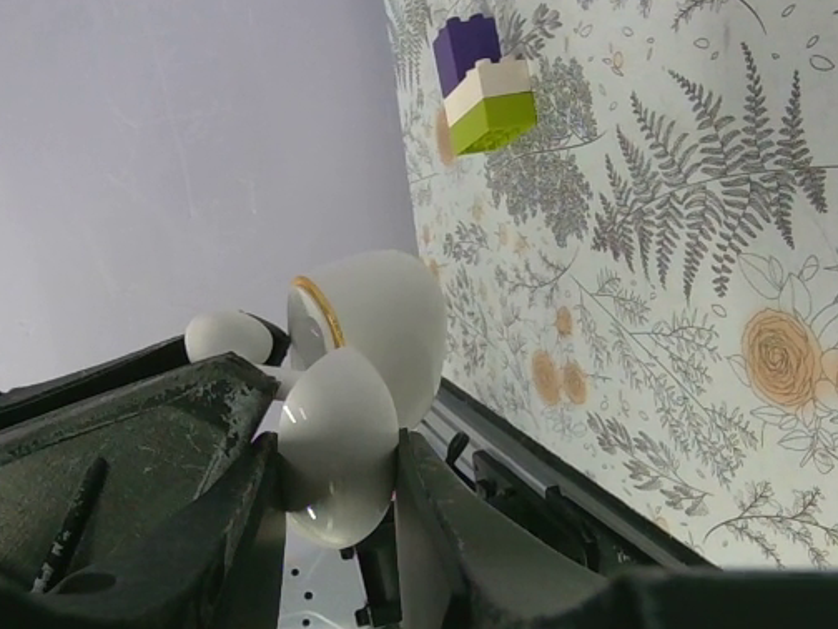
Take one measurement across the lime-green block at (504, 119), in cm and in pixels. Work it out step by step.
Actual size ~ 5.7 cm
Endpoints: (451, 133), (535, 112)
Apparent size = sqrt((535 - 451)**2 + (133 - 112)**2) = 87 px
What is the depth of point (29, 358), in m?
0.76
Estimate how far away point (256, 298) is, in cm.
79.6
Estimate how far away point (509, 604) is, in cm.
6.5
